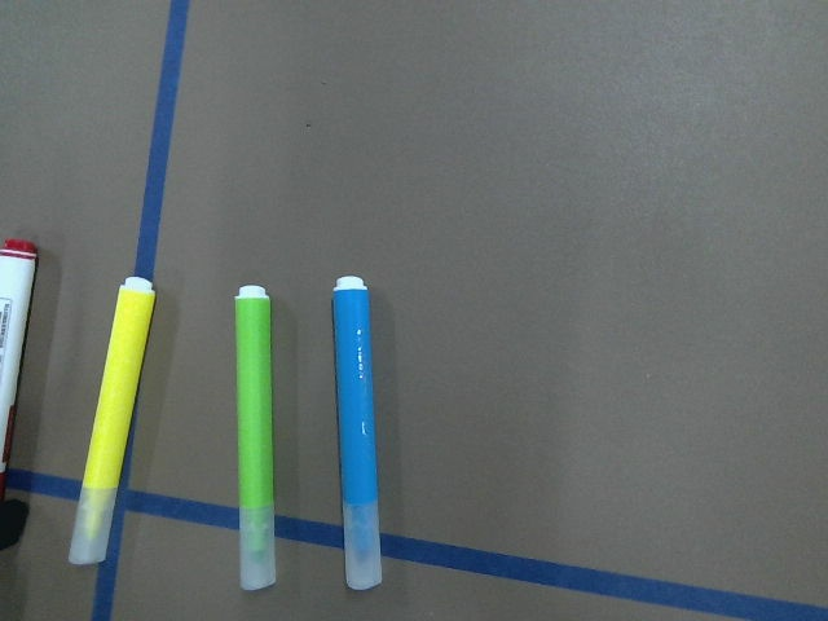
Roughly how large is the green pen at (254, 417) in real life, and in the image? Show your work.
True span ≈ 13.3 cm
Opposite edges: (252, 286), (258, 587)
Apparent span = sqrt((258 - 252)^2 + (587 - 286)^2) = 301 px
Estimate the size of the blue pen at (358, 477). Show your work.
True span ≈ 13.5 cm
Opposite edges: (349, 276), (364, 588)
Apparent span = sqrt((364 - 349)^2 + (588 - 276)^2) = 312 px
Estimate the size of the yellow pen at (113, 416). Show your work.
True span ≈ 13.3 cm
Opposite edges: (85, 563), (140, 278)
Apparent span = sqrt((140 - 85)^2 + (563 - 278)^2) = 290 px
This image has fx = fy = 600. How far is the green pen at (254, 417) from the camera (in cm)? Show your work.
Distance = focal length * true span / apparent span = 600 * 13.3 / 301 = 26.5 cm
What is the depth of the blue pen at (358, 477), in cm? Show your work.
Distance = focal length * true span / apparent span = 600 * 13.5 / 312 = 26.0 cm
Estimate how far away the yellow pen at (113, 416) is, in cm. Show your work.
Distance = focal length * true span / apparent span = 600 * 13.3 / 290 = 27.5 cm
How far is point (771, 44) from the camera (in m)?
0.252
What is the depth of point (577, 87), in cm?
26.3
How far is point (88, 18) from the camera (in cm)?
30.1
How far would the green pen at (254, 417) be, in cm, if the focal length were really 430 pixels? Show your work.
Distance = focal length * true span / apparent span = 430 * 13.3 / 301 = 19.0 cm
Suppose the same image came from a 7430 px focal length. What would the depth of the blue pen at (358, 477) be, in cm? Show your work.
Distance = focal length * true span / apparent span = 7430 * 13.5 / 312 = 321.5 cm
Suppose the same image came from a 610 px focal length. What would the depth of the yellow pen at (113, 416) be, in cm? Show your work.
Distance = focal length * true span / apparent span = 610 * 13.3 / 290 = 28.0 cm
